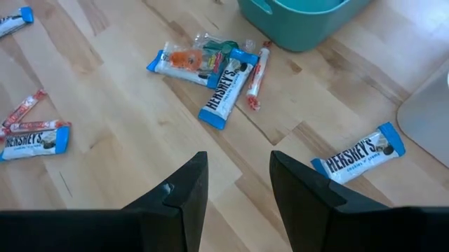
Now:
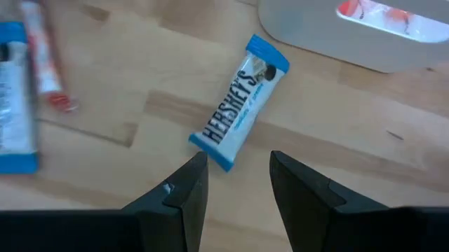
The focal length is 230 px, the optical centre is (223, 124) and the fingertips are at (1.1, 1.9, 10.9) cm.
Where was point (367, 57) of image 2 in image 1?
out of view
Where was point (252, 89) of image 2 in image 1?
[371, 153]
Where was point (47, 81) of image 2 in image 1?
[253, 89]
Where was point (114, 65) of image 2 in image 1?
[289, 98]
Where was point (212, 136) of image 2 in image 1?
[331, 165]
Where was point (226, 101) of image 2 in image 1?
[350, 151]
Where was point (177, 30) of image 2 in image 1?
[336, 96]
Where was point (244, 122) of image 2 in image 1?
[355, 169]
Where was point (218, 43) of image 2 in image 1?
[358, 115]
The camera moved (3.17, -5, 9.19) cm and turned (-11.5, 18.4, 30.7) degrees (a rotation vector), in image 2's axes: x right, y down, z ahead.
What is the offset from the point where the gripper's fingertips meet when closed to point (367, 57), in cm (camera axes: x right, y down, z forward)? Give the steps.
Match in image 1: out of view, so can't triangulate
Depth ≈ 15.2 cm
Right of the camera = (x − centre x) × depth ÷ focal length = (367 − 223) × 15.2 ÷ 230 = 9.5 cm
Down from the camera = (y − centre y) × depth ÷ focal length = (57 − 124) × 15.2 ÷ 230 = -4.4 cm
Offset = (right, down, depth) − fingertips = (9.5, -4.4, 15.2) − (1.1, 1.9, 10.9) = (8.4, -6.3, 4.3) cm
Would closing now pinch that exact spot? no
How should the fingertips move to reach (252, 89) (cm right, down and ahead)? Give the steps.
Match in image 1: (371, 153)
Lens distortion: small
Without the rotation = (371, 153) rotated by (11.5, -18.4, -30.7) degrees = (270, 55)
Parallax in y = 55 − 89 = -34 px
Pixels from centre = 55 − 124 = -69 px
Depth = (focal length × move down − pixels from centre × move ahead) ÷ parallax = (230 × (-5) − (-69) × 9.19) ÷ (-34) = (-1150 − (-634.11)) ÷ (-34) = -515.89 ÷ (-34) = 15.2 cm
Right of the camera = (x − centre x) × depth ÷ focal length = (252 − 223) × 15.2 ÷ 230 = 1.9 cm
Down from the camera = (y − centre y) × depth ÷ focal length = (89 − 124) × 15.2 ÷ 230 = -2.3 cm
Offset = (right, down, depth) − fingertips = (1.9, -2.3, 15.2) − (1.1, 1.9, 10.9) = (0.8, -4.2, 4.3) cm
Would closing now pinch that exact spot? no
